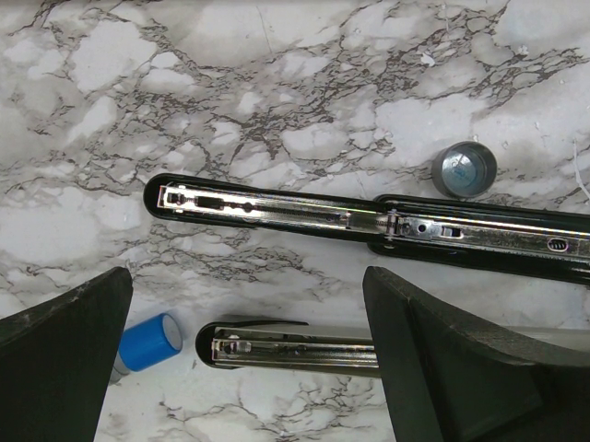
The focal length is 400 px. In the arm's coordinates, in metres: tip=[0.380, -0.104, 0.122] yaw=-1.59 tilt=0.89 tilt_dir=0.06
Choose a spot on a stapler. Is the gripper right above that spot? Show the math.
Stapler: pixel (289, 348)
Where the gripper would land: (271, 257)
Error right in the image ≈ 0.013 m
Error up in the image ≈ -0.051 m
Image right, in the arm's axes = (cos(yaw), sin(yaw)) = (cos(-1.59), sin(-1.59)) = (-0.019, -1.000)
Image up, in the arm's axes = (-sin(yaw), cos(yaw)) = (1.000, -0.019)
Move = error right × image right + error up × image up = 0.013 × (-0.019, -1.000) + (-0.051) × (1.000, -0.019) = (-0.051, -0.012) m
New position = tip + move = (0.380, -0.104) + (-0.051, -0.012) = (0.329, -0.116) m
Length of the move = √((-0.051)² + (-0.012)²) = 0.052 m
Lined up (within 0.02 m)? 0.052 ≥ 0.02, so no
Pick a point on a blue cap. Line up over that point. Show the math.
Blue cap: pixel (148, 343)
Where the gripper would land: (271, 257)
Error right in the image ≈ -0.072 m
Error up in the image ≈ -0.050 m
Image right, in the arm's axes = (cos(yaw), sin(yaw)) = (cos(-1.59), sin(-1.59)) = (-0.019, -1.000)
Image up, in the arm's axes = (-sin(yaw), cos(yaw)) = (1.000, -0.019)
Move = error right × image right + error up × image up = -0.072 × (-0.019, -1.000) + (-0.050) × (1.000, -0.019) = (-0.049, 0.073) m
New position = tip + move = (0.380, -0.104) + (-0.049, 0.073) = (0.331, -0.031) m
Length of the move = √((-0.049)² + 0.073²) = 0.088 m
Lined up to begin with (within 0.02 m)? 0.088 ≥ 0.02, so no
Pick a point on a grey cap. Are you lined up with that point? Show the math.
Grey cap: pixel (464, 169)
Where the gripper would land: (271, 257)
Error right in the image ≈ 0.112 m
Error up in the image ≈ 0.052 m
Image right, in the arm's axes = (cos(yaw), sin(yaw)) = (cos(-1.59), sin(-1.59)) = (-0.019, -1.000)
Image up, in the arm's axes = (-sin(yaw), cos(yaw)) = (1.000, -0.019)
Move = error right × image right + error up × image up = 0.112 × (-0.019, -1.000) + 0.052 × (1.000, -0.019) = (0.050, -0.113) m
New position = tip + move = (0.380, -0.104) + (0.050, -0.113) = (0.430, -0.217) m
Length of the move = √(0.050² + (-0.113)²) = 0.124 m
Lined up (within 0.02 m)? 0.124 ≥ 0.02, so no
